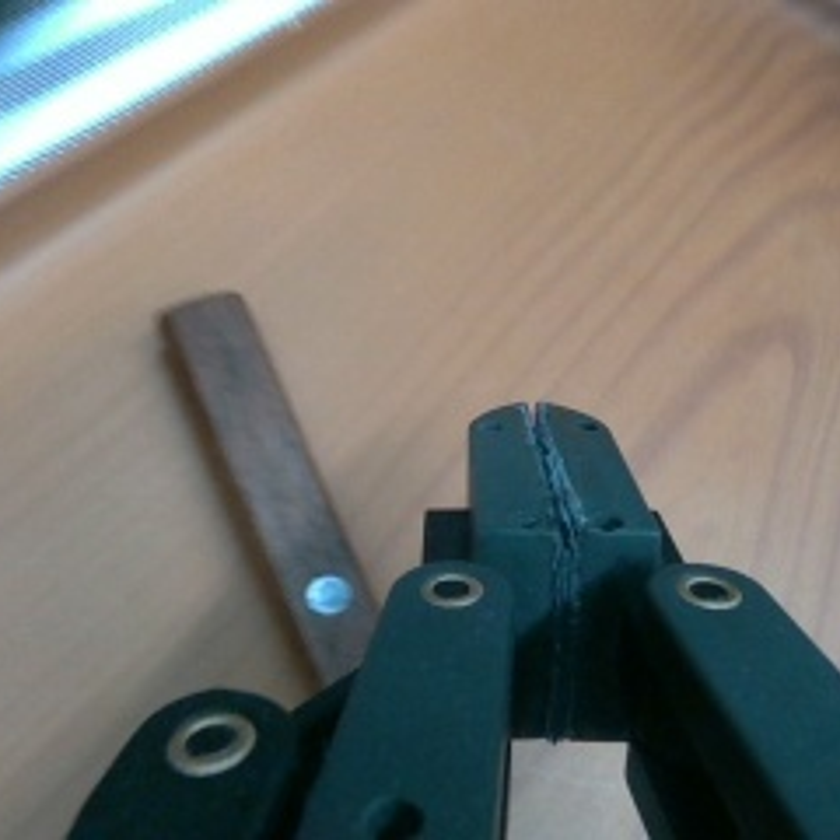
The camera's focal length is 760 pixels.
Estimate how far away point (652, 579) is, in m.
0.072
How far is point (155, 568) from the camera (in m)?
0.120
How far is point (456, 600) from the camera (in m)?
0.069
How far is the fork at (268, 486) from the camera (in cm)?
12.7
